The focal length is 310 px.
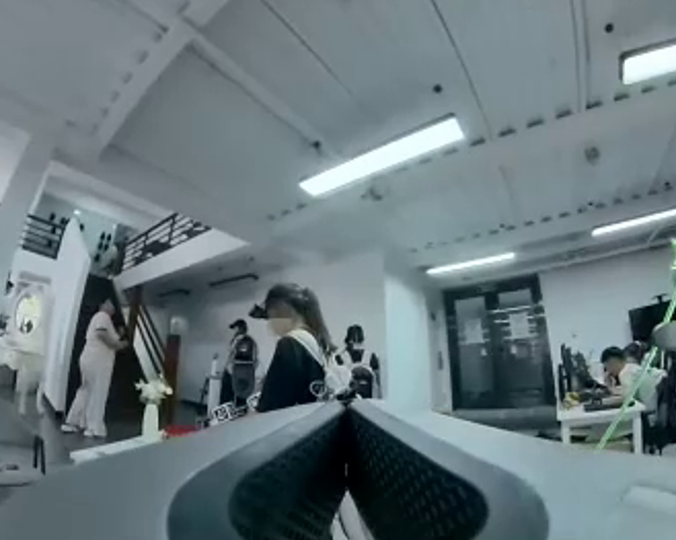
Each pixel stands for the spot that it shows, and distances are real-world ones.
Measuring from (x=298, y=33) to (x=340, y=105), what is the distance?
62.7 cm

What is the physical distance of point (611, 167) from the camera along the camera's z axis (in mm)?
2506

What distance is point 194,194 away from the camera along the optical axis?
3.127 m

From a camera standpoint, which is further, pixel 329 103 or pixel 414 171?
pixel 414 171

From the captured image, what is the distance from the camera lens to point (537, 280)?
17.261 feet

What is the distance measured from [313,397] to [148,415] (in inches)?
36.70

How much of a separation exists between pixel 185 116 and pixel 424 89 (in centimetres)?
182.6

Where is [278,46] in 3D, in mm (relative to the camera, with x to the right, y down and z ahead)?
(-375, -1344, 1575)

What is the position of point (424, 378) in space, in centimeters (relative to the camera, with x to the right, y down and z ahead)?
(139.1, 180.1, 485.1)

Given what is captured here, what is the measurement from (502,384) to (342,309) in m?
3.512

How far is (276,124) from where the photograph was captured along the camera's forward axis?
7.397 feet

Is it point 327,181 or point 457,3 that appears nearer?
point 457,3

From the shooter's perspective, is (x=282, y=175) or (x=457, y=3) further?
(x=282, y=175)

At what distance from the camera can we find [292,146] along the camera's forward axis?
251.6cm

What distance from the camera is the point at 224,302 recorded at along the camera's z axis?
224.32 inches

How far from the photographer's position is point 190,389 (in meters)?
5.685

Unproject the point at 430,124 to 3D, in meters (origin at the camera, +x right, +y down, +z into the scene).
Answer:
(0.562, -0.886, 1.704)

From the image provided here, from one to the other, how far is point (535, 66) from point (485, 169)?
114.8cm

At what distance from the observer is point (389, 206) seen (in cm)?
352.3

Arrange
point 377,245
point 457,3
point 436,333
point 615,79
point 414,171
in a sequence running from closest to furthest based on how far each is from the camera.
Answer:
point 457,3, point 615,79, point 414,171, point 377,245, point 436,333

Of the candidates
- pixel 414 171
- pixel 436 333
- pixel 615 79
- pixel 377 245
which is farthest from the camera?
pixel 436 333

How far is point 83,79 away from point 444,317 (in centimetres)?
643.5

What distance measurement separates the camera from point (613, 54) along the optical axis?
1335mm
